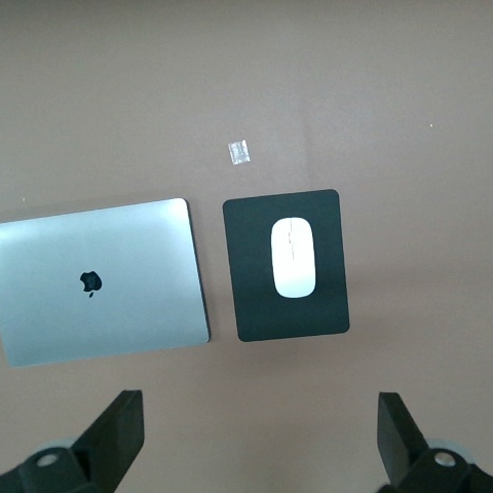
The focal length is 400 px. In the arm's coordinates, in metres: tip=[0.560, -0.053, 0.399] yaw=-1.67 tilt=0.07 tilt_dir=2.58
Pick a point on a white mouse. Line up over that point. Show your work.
White mouse: pixel (294, 254)
Where the gripper would land: (288, 251)
Error right in the image ≈ 0.007 m
Error up in the image ≈ -0.003 m
Image right, in the arm's axes = (cos(yaw), sin(yaw)) = (cos(-1.67), sin(-1.67)) = (-0.099, -0.995)
Image up, in the arm's axes = (-sin(yaw), cos(yaw)) = (0.995, -0.099)
Move = error right × image right + error up × image up = 0.007 × (-0.099, -0.995) + (-0.003) × (0.995, -0.099) = (-0.004, -0.007) m
Goal = tip + move = (0.560, -0.053) + (-0.004, -0.007) = (0.556, -0.060) m
Length of the move = √((-0.004)² + (-0.007)²) = 0.008 m
Lined up before moving (within 0.02 m)? 0.008 < 0.02, so yes
